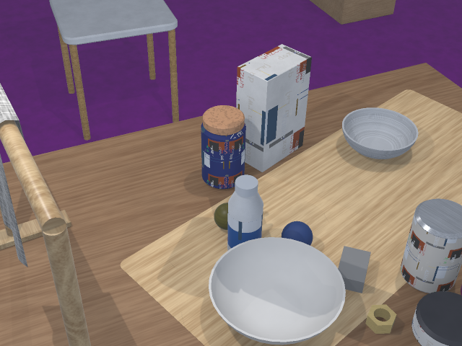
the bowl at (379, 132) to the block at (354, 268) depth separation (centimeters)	27.3
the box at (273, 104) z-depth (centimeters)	97.8
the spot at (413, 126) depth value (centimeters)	108.4
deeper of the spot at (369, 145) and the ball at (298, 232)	spot at (369, 145)
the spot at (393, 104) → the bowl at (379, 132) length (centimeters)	11.3
